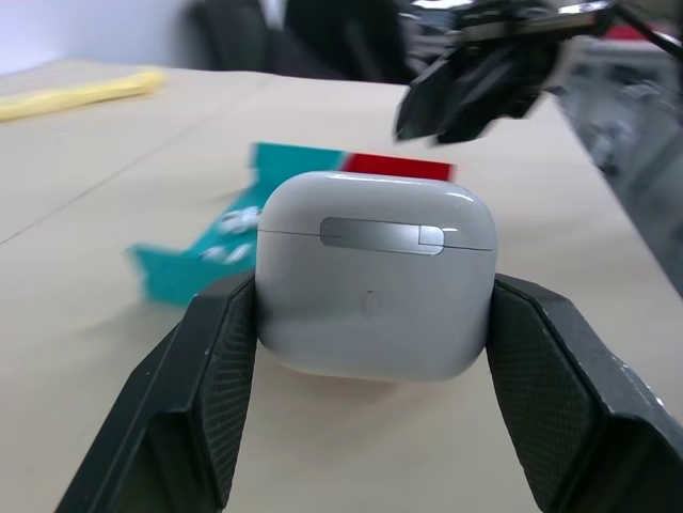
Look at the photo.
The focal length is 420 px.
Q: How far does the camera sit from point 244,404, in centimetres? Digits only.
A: 8.4
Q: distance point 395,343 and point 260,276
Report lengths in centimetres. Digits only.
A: 3.3
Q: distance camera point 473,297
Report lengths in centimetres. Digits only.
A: 9.0
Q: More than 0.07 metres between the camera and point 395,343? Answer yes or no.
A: yes
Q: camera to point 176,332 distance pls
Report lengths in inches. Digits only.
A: 2.8
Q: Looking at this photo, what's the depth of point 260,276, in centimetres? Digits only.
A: 9.4
